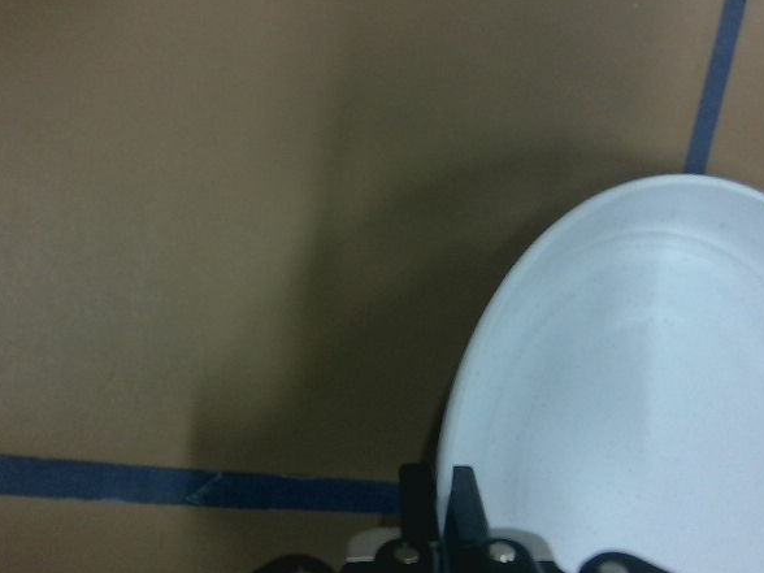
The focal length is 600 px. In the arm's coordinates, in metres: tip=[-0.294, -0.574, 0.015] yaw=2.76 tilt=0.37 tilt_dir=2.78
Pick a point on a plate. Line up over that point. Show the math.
Plate: pixel (624, 411)
Spot straight below the gripper: (403, 470)
Offset right in the image: about 0.084 m
Offset up in the image: about 0.007 m
Image right, in the arm's axes = (cos(yaw), sin(yaw)) = (cos(2.76), sin(2.76)) = (-0.928, 0.372)
Image up, in the arm's axes = (-sin(yaw), cos(yaw)) = (-0.372, -0.928)
Move = offset right * image right + offset up * image up = 0.084 * (-0.928, 0.372) + 0.007 * (-0.372, -0.928) = (-0.081, 0.025) m
Target = tip + move = (-0.294, -0.574) + (-0.081, 0.025) = (-0.375, -0.549) m
Length of the move = sqrt((-0.081)^2 + 0.025^2) = 0.085 m
Lined up before the move (within 0.02 m)? 0.085 >= 0.02, so no
